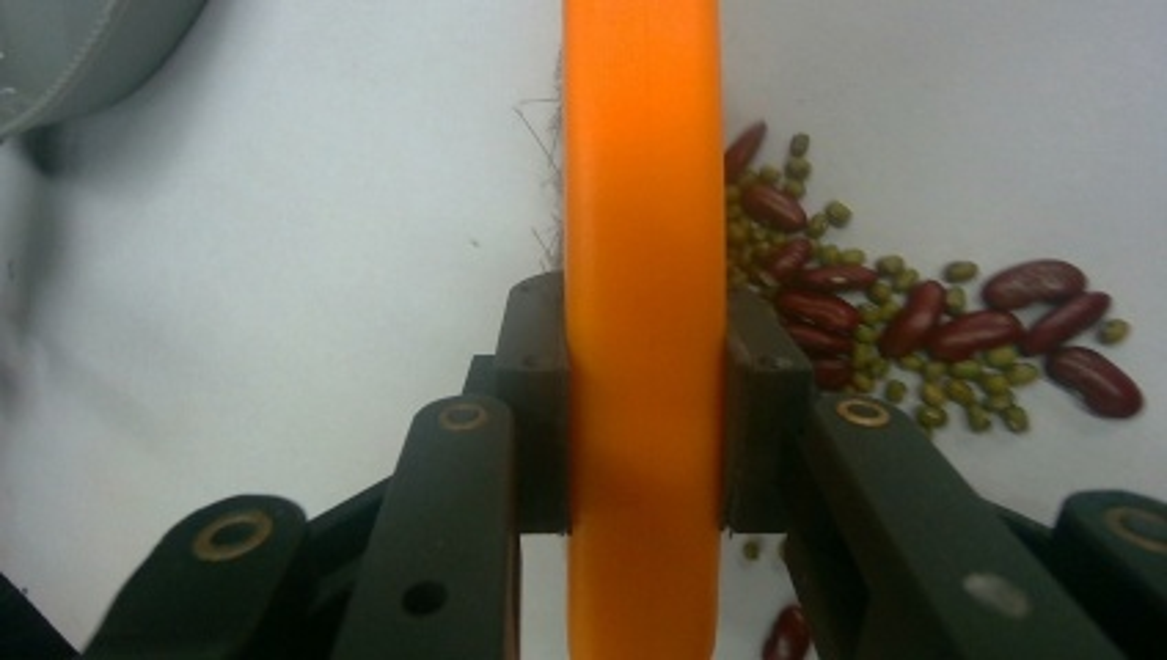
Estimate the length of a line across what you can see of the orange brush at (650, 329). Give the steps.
True size: about 2.1 cm
Opposite edges: (568, 330), (724, 329)
Apparent size = sqrt((724 - 568)^2 + (330 - 329)^2) = 156 px
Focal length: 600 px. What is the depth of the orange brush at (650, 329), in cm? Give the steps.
Depth = focal length * true size / apparent size = 600 * 2.1 / 156 = 8.1 cm
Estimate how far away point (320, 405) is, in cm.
18.4
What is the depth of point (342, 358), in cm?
18.0
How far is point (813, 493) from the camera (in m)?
0.071
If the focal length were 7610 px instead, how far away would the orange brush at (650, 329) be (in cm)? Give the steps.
Depth = focal length * true size / apparent size = 7610 * 2.1 / 156 = 102.4 cm
